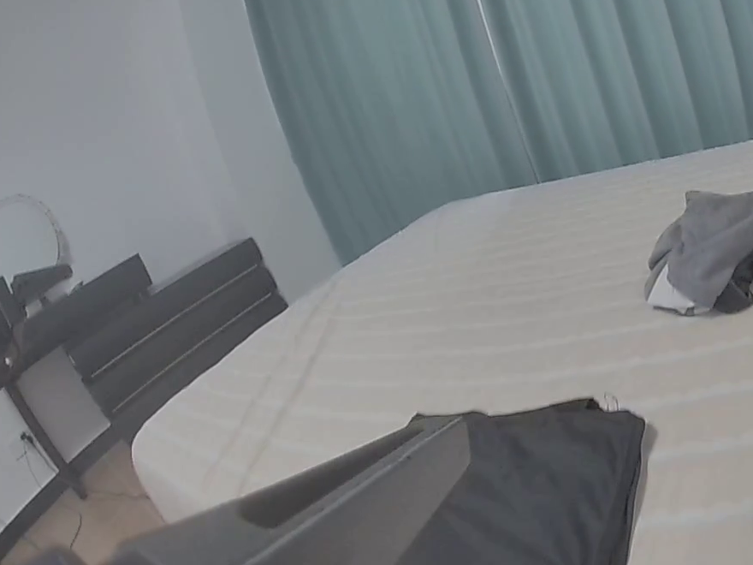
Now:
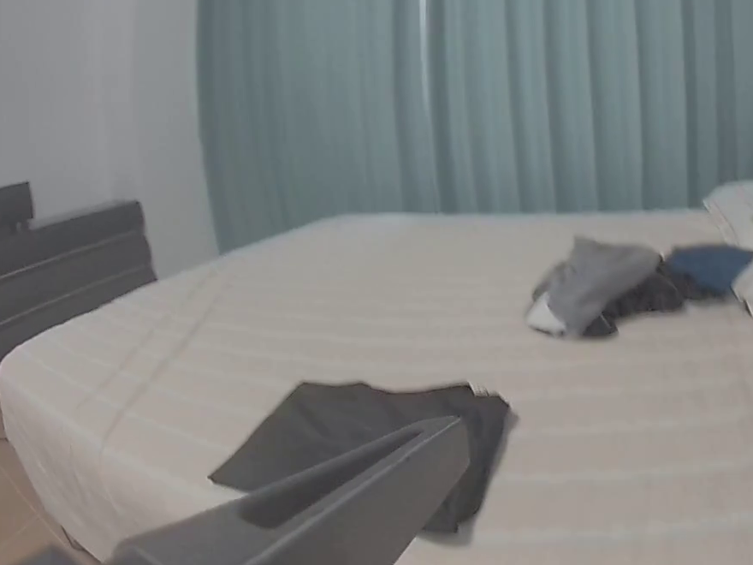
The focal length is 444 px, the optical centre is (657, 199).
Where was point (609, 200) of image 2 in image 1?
[713, 133]
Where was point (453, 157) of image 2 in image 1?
[542, 124]
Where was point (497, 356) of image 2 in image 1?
[622, 351]
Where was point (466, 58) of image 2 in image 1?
[532, 20]
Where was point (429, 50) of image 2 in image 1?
[492, 21]
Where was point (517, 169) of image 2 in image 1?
[609, 121]
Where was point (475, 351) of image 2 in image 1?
[597, 347]
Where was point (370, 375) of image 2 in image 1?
[486, 396]
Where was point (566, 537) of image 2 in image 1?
out of view
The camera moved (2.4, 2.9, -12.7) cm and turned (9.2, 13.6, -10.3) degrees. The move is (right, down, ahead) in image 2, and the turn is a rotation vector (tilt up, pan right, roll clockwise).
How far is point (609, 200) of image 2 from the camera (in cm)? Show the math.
Same point in image 1: (713, 133)
Lens distortion: small
Corrected for the turn = (713, 133) rotated by (-9.2, -13.6, 10.3) degrees = (612, 206)
Disparity in y = 206 - 200 = 6 px, too small to triangulate
Depth by eye ≈ 198.9 cm
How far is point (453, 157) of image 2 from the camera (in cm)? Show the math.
Same point in image 1: (542, 124)
Lens distortion: too large to triangulate
Depth by eye ≈ 194.8 cm
